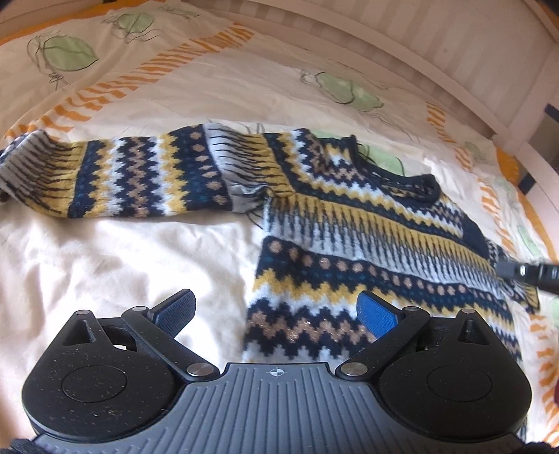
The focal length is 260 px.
1. Which one is more distant from the lens: the bedspread at 122,262 or the knitted sweater at 367,251?
the knitted sweater
2. which one closer to camera, the white slatted bed rail at 419,45 or the point at 119,198?
the point at 119,198
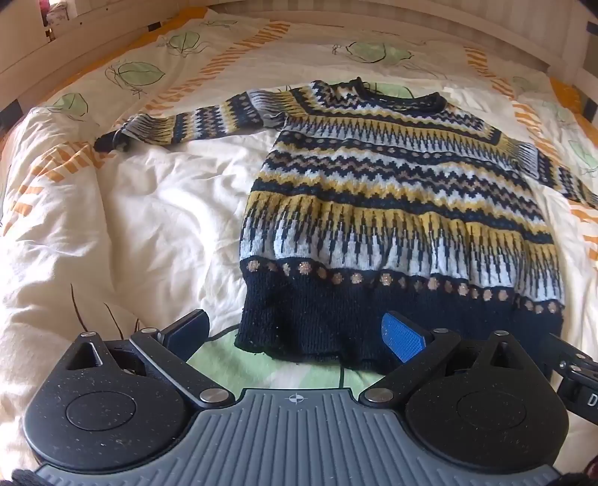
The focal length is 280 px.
3. Which one is more distant from the lens: the point at 193,476 or the rumpled white duvet at 149,209?
the rumpled white duvet at 149,209
4. which one closer to camera, the small knitted sweater at 392,194 or the point at 335,353?
the point at 335,353
